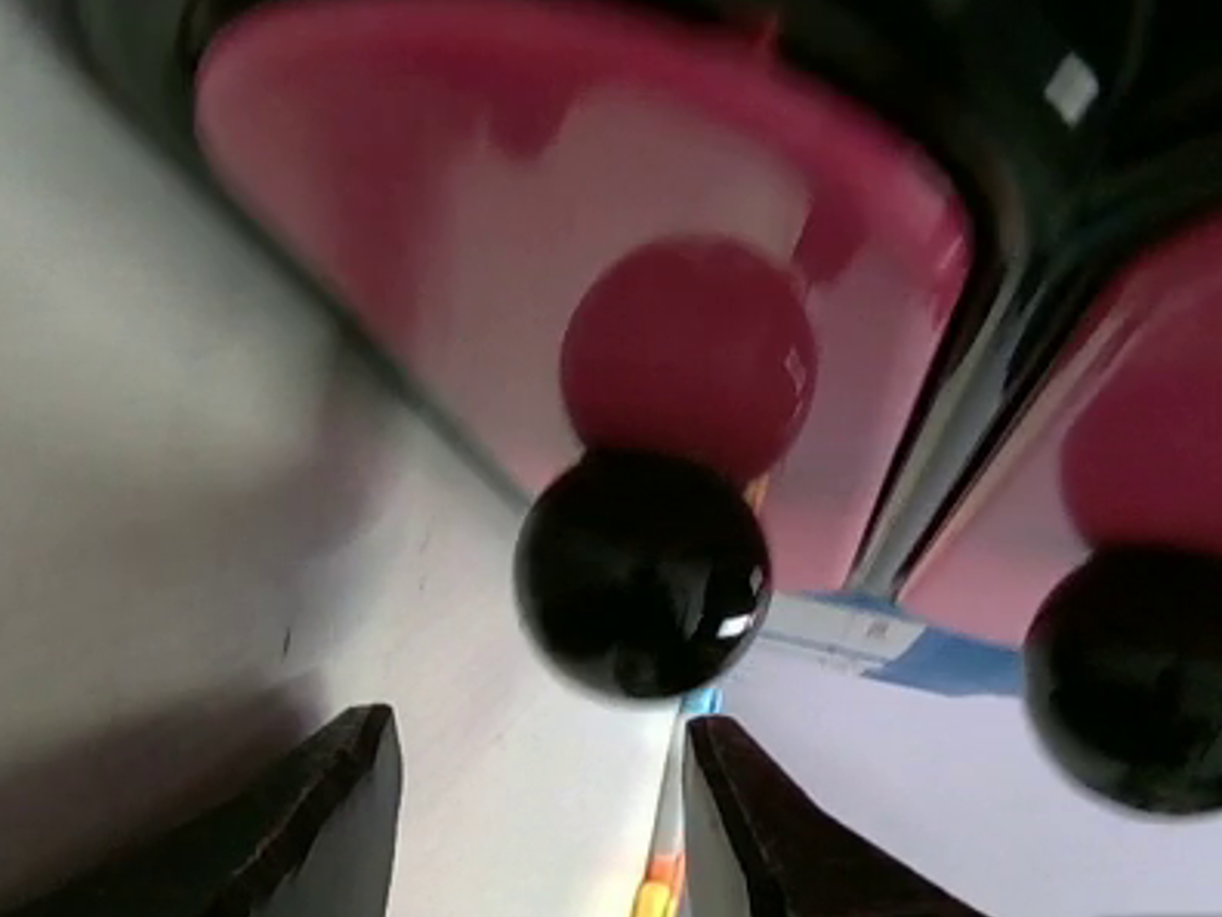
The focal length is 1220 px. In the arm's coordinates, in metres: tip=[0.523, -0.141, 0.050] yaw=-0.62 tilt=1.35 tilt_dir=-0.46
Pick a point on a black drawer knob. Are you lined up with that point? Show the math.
Black drawer knob: at (643, 575)
Where the gripper would land if lowered straight down: (346, 703)
Offset right in the picture ≈ -0.005 m, ignoring height (the point only appears right of the landing spot because of the viewpoint)
Offset up in the picture ≈ 0.033 m
Picture right, in the arm's axes = (cos(yaw), sin(yaw)) = (cos(-0.62), sin(-0.62)) = (0.814, -0.581)
Picture up, in the arm's axes = (-sin(yaw), cos(yaw)) = (0.581, 0.814)
Move = offset right · picture right + offset up · picture up = -0.005 · (0.814, -0.581) + 0.033 · (0.581, 0.814) = (0.015, 0.030) m
New position = tip + move = (0.523, -0.141) + (0.015, 0.030) = (0.538, -0.111) m
Distance to move = √(0.015² + 0.030²) = 0.034 m
Lined up (within 0.02 m)? 0.034 ≥ 0.02, so no
